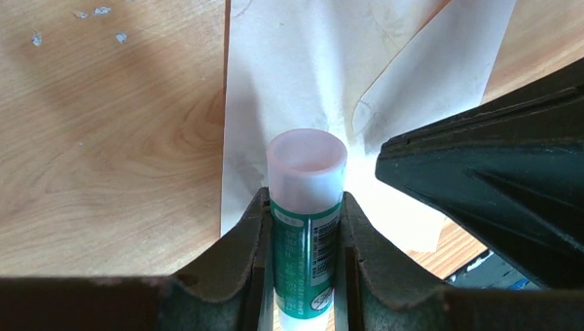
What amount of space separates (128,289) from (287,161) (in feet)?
0.222

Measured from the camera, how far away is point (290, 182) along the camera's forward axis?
3.92 inches

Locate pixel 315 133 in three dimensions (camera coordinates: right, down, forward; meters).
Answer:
(0.006, -0.008, 0.108)

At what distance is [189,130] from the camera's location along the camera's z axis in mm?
127

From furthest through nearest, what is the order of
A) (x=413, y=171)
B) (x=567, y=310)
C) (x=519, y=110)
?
(x=413, y=171) → (x=519, y=110) → (x=567, y=310)

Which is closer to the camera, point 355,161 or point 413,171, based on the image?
point 413,171

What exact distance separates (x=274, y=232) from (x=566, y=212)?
8.0 centimetres

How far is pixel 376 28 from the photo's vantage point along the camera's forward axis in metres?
0.135

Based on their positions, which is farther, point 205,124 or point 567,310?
point 205,124

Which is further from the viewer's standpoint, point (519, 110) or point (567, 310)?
point (519, 110)

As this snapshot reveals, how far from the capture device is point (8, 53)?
0.318ft

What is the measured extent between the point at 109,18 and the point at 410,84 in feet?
0.339

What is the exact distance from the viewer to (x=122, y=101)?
114 millimetres

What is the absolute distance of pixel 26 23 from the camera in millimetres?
95

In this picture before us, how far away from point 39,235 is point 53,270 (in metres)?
0.014

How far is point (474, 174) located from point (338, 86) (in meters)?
0.052

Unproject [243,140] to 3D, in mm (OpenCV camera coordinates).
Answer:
(-15, -8, 136)

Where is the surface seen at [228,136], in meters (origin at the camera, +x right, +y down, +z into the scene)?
(-0.020, -0.009, 0.133)

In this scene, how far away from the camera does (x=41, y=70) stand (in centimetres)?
10.2

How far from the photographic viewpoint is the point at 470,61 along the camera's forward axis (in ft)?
0.534

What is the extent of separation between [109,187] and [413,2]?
0.368 feet

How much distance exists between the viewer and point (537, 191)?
0.379 ft

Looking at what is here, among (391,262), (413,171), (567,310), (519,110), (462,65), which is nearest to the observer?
(567,310)
